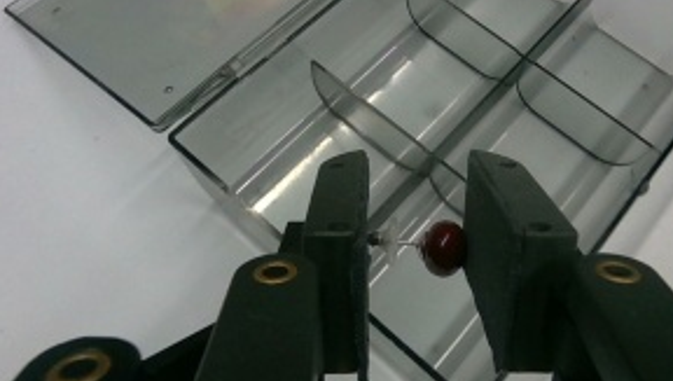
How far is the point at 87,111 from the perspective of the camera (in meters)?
0.223

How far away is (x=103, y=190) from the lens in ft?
0.684

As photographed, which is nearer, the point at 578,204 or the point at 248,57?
the point at 248,57

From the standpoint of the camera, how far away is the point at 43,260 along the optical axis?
7.78 inches

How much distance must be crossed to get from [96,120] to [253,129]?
0.069m

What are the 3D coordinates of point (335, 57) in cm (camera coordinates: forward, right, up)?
(21.8, 0.0, 5.6)

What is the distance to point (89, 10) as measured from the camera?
24.3 centimetres

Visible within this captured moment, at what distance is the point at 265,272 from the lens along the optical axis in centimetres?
7.8

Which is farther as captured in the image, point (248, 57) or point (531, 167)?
point (531, 167)

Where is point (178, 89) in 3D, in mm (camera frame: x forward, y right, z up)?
(225, -67, 43)

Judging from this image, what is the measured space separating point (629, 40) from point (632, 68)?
0.044 ft

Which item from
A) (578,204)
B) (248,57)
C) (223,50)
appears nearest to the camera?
(248,57)

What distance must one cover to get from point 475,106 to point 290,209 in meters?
0.089

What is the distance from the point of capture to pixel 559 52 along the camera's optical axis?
228 mm

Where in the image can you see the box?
[239, 178]

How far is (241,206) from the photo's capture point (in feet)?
0.533

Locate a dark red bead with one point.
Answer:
[442, 248]

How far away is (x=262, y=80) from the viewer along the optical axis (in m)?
0.185

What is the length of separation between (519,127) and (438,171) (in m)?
0.051
